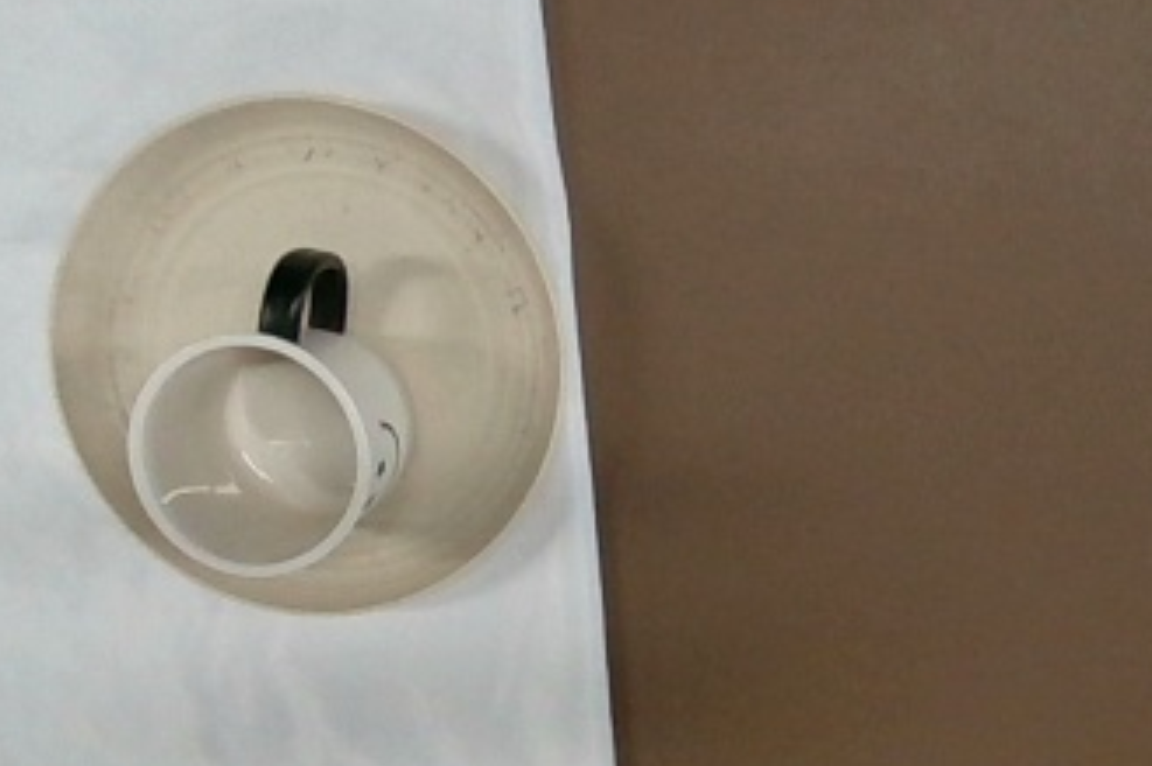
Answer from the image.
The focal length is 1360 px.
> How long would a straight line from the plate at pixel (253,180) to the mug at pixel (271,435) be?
The estimated distance from the mug at pixel (271,435) to the plate at pixel (253,180) is 4.4 inches.
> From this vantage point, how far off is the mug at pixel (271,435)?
The mug at pixel (271,435) has a depth from the camera of 23.9 inches.
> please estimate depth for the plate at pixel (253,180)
Seen from the camera, the plate at pixel (253,180) lies at a depth of 23.1 inches.
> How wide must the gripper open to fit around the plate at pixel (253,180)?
Width-wise, the plate at pixel (253,180) comes in at 8.7 inches.
